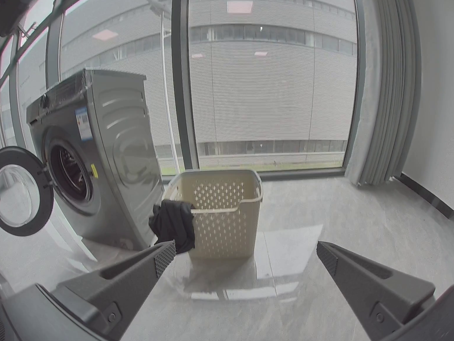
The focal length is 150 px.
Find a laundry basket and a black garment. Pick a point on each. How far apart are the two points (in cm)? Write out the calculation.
Laundry basket: at (225, 198), depth ≈ 76.9 cm
Black garment: at (170, 222), depth ≈ 47.4 cm
Offset across the image ≈ 16.1 cm
Depth offset = 76.9 - 47.4 = 29.5 cm
Total distance = √(offset across the image² + depth offset²) = √(16.1² + 29.5²) = 33.6 cm
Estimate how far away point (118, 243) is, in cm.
60.0
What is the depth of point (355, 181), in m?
1.111
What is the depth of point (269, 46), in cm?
92.5
